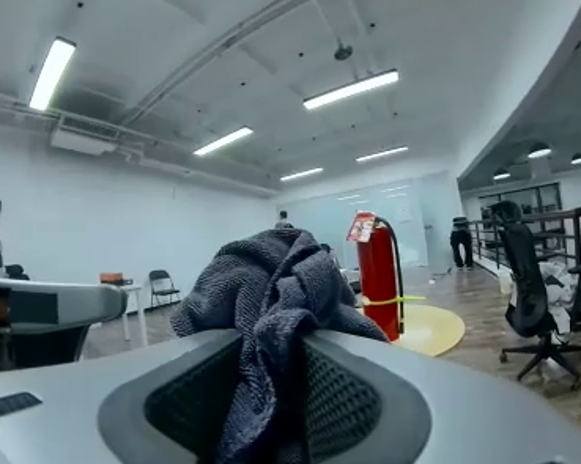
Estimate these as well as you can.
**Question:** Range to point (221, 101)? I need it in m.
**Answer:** 3.76 m

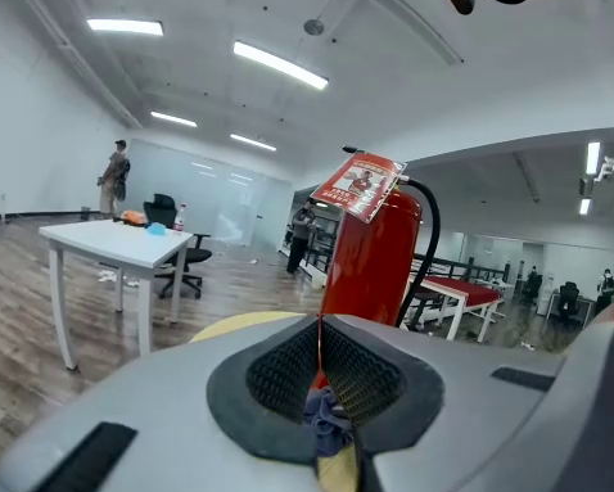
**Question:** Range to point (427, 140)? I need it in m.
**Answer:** 1.92 m

